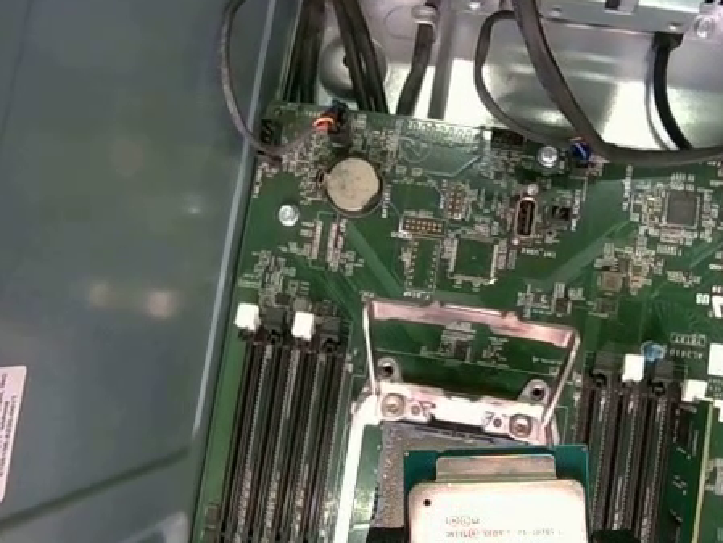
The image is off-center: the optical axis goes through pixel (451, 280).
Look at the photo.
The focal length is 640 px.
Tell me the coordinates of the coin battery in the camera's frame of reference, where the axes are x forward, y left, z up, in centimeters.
(23.7, 3.6, 3.6)
